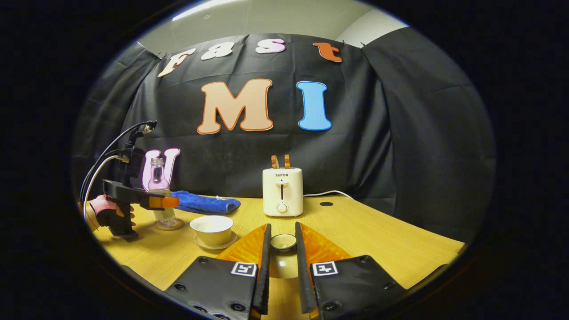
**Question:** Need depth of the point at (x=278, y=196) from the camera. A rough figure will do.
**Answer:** 442 mm

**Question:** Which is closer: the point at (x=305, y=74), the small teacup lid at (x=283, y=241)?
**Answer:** The small teacup lid at (x=283, y=241)

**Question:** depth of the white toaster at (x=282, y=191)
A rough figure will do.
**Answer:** 435 mm

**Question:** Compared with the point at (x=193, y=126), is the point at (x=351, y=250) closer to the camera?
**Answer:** Yep

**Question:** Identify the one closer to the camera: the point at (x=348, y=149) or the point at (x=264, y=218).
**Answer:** The point at (x=264, y=218)

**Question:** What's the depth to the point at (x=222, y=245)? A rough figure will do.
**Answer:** 217 mm

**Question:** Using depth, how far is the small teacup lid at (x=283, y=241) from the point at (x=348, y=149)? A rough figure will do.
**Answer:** 709 mm

